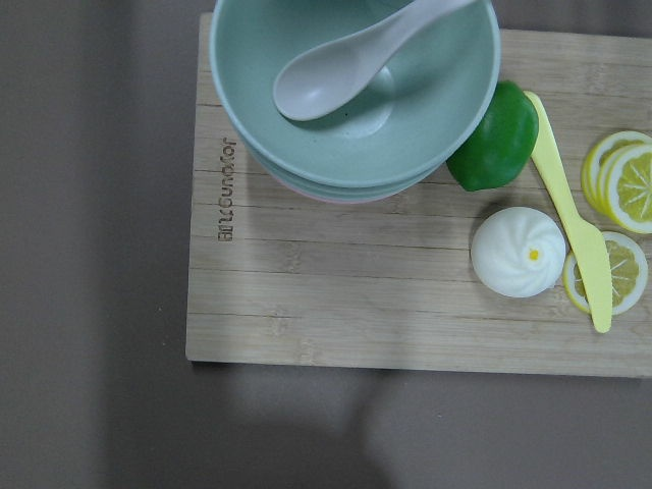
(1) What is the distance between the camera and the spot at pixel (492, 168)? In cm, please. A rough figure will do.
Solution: 29 cm.
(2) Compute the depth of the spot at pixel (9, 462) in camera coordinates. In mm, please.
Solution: 343 mm.
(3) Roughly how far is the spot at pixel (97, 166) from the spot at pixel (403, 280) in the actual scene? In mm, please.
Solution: 232 mm.
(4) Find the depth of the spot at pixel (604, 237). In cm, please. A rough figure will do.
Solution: 33 cm.
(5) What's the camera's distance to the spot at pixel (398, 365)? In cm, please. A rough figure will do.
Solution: 33 cm.
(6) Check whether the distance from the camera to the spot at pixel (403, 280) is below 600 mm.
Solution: Yes.
